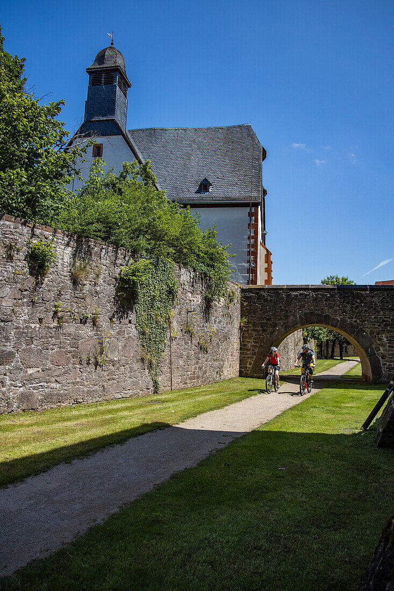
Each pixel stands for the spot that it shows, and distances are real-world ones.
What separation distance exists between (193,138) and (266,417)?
26.0 metres

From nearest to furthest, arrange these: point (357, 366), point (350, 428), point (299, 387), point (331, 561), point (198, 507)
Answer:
point (331, 561), point (198, 507), point (350, 428), point (299, 387), point (357, 366)

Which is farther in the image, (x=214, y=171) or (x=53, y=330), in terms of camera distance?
(x=214, y=171)

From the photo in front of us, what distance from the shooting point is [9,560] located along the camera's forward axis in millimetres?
3004

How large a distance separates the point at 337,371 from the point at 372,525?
26.8m

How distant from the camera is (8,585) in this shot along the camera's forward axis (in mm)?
2660

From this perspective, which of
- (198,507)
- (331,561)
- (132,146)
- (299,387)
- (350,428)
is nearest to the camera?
(331,561)

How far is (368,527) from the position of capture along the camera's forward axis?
348 cm

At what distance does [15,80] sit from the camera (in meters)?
11.7

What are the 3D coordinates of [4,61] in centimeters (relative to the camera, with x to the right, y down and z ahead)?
(-517, -629, 1178)

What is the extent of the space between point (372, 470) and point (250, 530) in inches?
92.3

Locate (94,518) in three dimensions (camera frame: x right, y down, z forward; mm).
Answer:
(-864, 1890, 3709)

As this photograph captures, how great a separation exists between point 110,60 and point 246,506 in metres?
29.8

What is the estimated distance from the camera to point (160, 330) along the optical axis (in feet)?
41.6

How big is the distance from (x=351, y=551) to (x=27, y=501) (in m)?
2.89

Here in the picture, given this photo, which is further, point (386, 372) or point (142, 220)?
point (386, 372)

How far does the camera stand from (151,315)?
12.2 meters

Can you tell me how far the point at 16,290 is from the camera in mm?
8664

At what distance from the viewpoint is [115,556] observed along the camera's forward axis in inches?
119

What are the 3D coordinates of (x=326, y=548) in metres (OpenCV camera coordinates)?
(0.93, 1.82, 3.15)

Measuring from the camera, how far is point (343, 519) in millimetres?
3648

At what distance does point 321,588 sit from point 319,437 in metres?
4.49

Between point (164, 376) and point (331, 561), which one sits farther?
point (164, 376)
